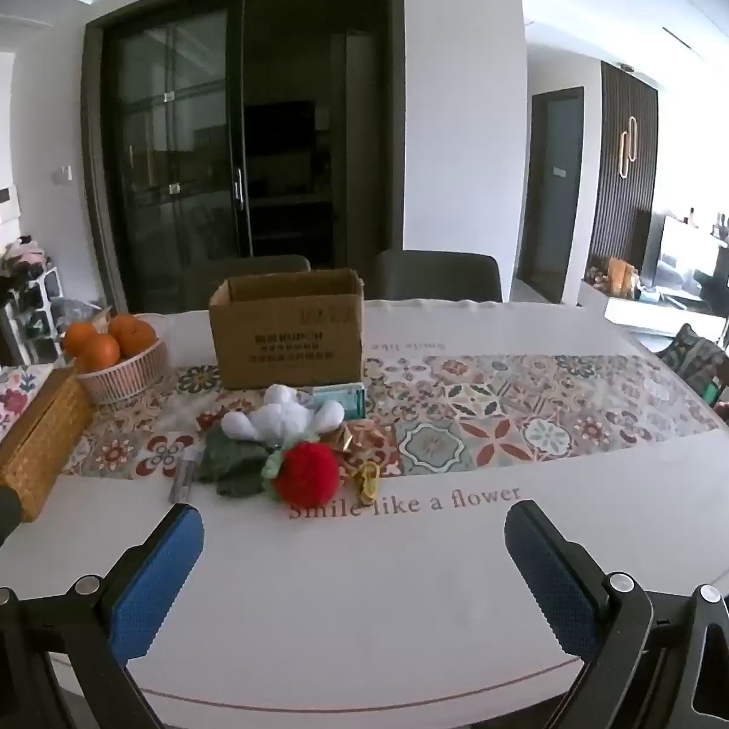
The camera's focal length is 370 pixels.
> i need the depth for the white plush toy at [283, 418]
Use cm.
Around 45.1 centimeters.
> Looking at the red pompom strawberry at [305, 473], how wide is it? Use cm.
About 6.3 centimeters across.
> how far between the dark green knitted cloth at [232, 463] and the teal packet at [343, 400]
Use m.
0.171 meters
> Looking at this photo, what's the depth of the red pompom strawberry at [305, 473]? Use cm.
It's about 37.5 centimeters away.
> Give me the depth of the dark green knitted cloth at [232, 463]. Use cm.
It's 41.3 centimeters away.
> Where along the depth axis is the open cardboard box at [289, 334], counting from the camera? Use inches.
Depth: 21.3 inches.
